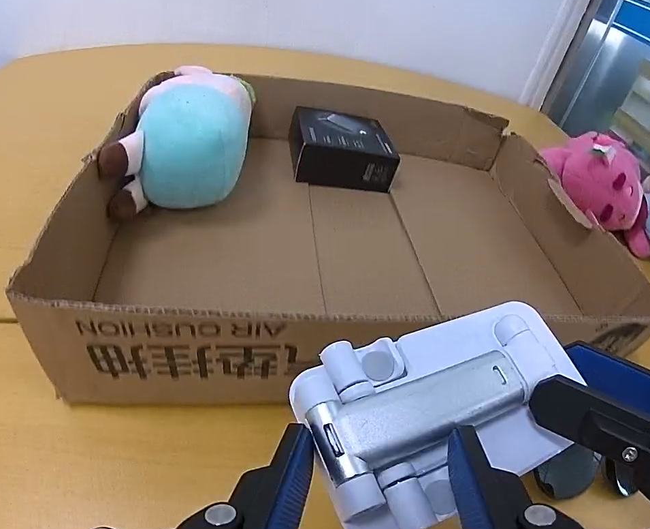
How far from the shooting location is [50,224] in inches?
7.63

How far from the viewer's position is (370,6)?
81.1cm

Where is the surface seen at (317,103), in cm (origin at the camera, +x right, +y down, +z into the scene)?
(-1.2, -18.5, 45.8)

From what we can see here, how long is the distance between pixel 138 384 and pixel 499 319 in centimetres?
17.8

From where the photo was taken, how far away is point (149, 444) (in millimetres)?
204

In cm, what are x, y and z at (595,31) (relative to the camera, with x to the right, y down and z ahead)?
(66.7, -64.6, 80.8)

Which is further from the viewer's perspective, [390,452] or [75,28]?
[75,28]

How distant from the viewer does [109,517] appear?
16.7 cm

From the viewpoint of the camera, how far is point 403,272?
342mm

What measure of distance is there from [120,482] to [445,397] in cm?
17.8

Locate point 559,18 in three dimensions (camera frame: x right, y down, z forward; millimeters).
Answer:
(567, -664, 824)

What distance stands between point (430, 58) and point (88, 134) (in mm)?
785

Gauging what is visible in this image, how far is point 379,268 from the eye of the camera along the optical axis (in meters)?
0.34

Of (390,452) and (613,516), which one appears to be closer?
(390,452)

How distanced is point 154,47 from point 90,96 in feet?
1.01

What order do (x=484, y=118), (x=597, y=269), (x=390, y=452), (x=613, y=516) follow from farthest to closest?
(x=484, y=118) > (x=597, y=269) > (x=613, y=516) > (x=390, y=452)

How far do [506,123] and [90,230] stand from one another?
1.598 ft

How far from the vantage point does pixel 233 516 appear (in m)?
0.07

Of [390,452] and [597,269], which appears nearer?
[390,452]

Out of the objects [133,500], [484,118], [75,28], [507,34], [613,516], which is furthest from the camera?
[507,34]

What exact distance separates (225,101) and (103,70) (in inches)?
19.47

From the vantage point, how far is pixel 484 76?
94.8 cm

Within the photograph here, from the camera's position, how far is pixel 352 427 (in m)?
0.11
